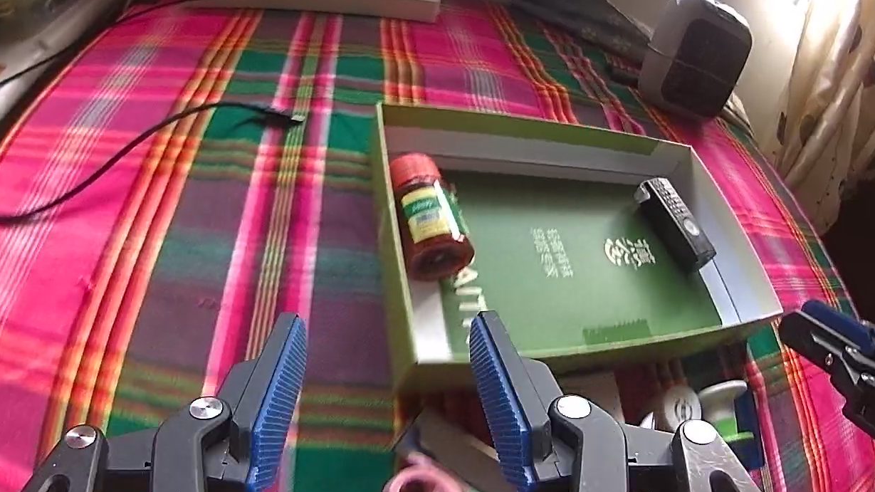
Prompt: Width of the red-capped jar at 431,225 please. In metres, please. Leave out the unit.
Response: 0.025

